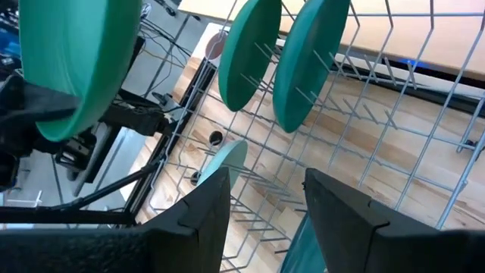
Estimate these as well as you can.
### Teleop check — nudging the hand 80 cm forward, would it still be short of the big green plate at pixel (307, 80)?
no

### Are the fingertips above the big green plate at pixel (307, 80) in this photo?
no

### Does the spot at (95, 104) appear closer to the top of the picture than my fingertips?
yes

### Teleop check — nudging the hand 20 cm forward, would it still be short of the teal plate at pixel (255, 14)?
yes

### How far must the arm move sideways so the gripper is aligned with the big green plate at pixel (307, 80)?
right 4.2 in

